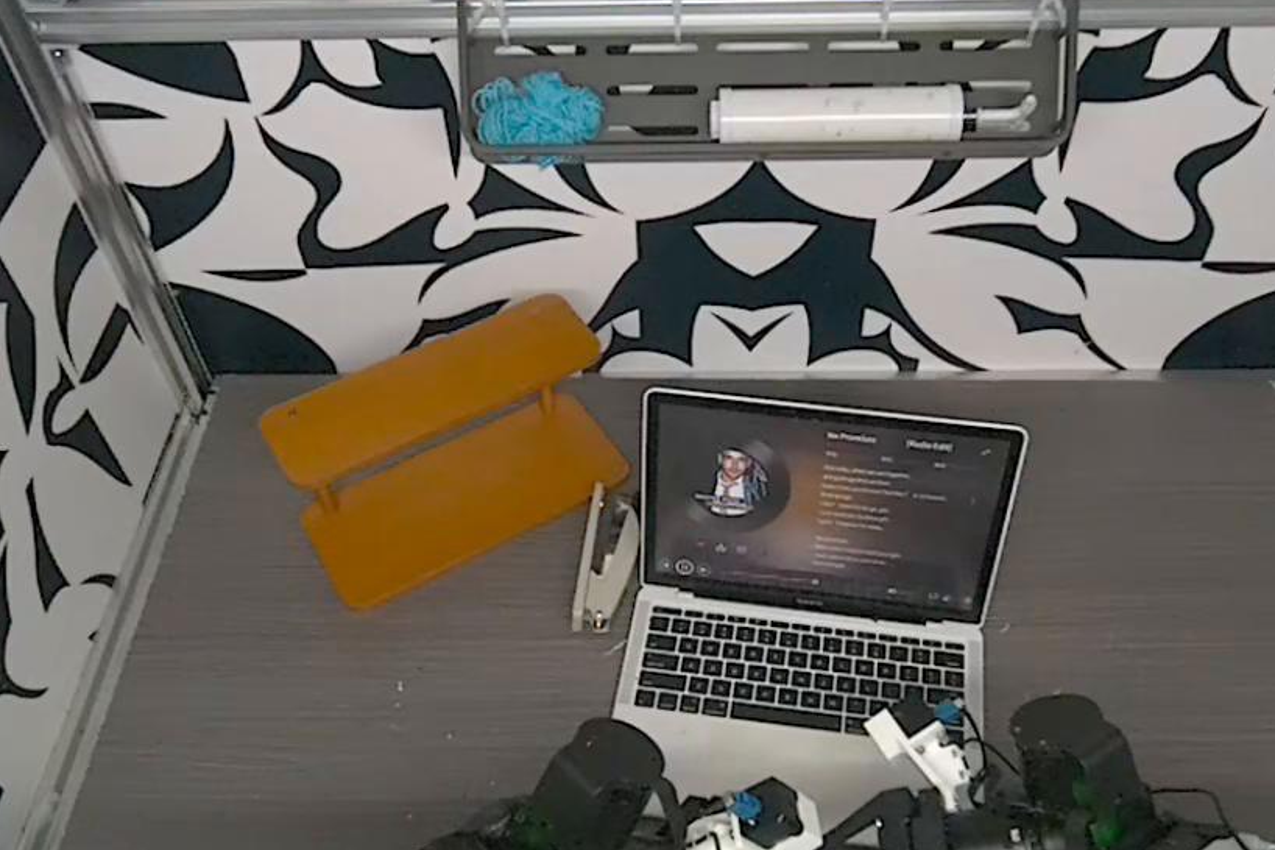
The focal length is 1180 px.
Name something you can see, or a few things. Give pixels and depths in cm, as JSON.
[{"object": "teal cloth ball", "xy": [547, 114], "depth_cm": 92.1}, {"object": "grey stapler", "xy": [611, 537], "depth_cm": 107.0}, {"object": "white paper roll", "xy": [906, 120], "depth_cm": 91.5}]
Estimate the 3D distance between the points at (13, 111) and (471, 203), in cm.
38.1
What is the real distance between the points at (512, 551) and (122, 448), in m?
0.39
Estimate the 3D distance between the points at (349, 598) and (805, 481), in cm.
41.7
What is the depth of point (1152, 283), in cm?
117.4
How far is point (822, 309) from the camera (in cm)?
120.7
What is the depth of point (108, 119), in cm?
103.0
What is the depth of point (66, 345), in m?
1.04
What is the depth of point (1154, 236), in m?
1.14
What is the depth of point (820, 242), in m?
1.14
